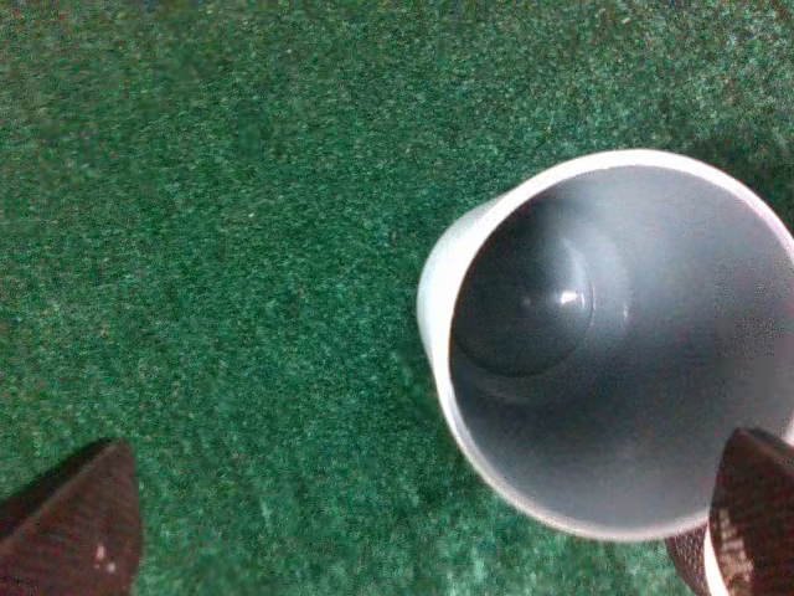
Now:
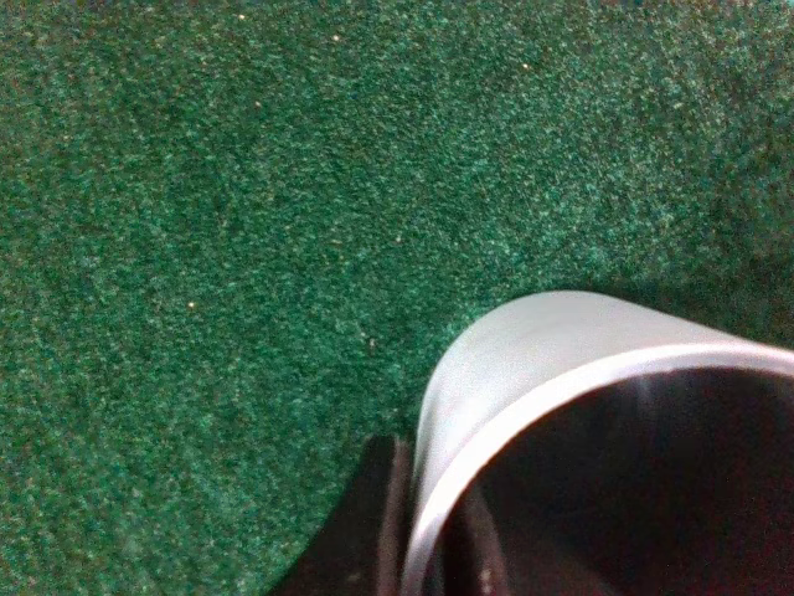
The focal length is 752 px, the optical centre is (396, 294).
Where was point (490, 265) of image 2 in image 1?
[483, 165]
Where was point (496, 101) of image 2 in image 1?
[478, 30]
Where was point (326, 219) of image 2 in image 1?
[350, 139]
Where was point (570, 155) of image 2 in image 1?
[540, 70]
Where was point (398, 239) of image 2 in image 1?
[408, 150]
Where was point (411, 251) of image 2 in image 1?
[419, 159]
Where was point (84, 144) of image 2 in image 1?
[158, 96]
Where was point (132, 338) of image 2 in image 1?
[208, 245]
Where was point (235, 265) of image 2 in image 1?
[281, 181]
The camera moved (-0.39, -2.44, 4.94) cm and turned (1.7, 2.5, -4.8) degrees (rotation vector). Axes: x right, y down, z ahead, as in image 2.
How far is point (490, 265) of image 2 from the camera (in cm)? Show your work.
Same point in image 1: (483, 165)
Lens distortion: small
With the camera's turn undone = (483, 165) rotated by (-1.7, -2.5, 4.8) degrees = (459, 195)
Parallax in y = 195 - 265 = -70 px
Pixels from centre = 195 - 294 = -99 px
Depth = (focal length * move down - pixels from centre * move ahead) / parallax = (752 * (-2.44) - (-99) * 4.94) / (-70) = (-1834.88 - (-489.06)) / (-70) = -1345.82 / (-70) = 19.2 cm
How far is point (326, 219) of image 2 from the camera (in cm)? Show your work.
Same point in image 1: (350, 139)
Lens distortion: small
With the camera's turn undone = (350, 139) rotated by (-1.7, -2.5, 4.8) degrees = (330, 157)
Parallax in y = 157 - 219 = -62 px
Pixels from centre = 157 - 294 = -137 px
Depth = (focal length * move down - pixels from centre * move ahead) / parallax = (752 * (-2.44) - (-137) * 4.94) / (-62) = (-1834.88 - (-676.78)) / (-62) = -1158.1 / (-62) = 18.7 cm
